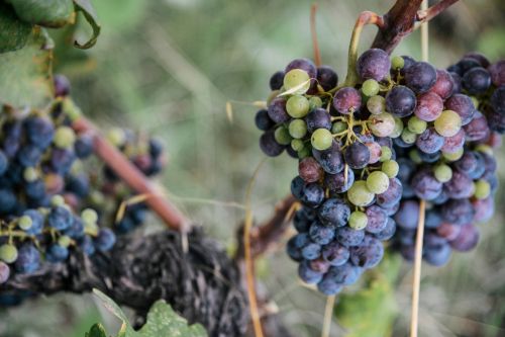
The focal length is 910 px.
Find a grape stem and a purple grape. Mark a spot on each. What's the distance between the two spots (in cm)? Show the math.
Grape stem: pixel (133, 177), depth: about 48.7 cm
Purple grape: pixel (374, 65), depth: about 34.7 cm
Difference in the image plane: about 11.8 cm
Depth difference = 48.7 - 34.7 = 14.0 cm
Distance = sqrt(difference in the image plane^2 + depth difference^2) = sqrt(11.8^2 + 14.0^2) = 18.3 cm
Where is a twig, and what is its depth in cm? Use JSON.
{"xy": [417, 271], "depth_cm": 41.9}
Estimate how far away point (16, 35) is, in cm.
36.8
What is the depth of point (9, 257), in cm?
39.0
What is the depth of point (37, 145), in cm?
43.3
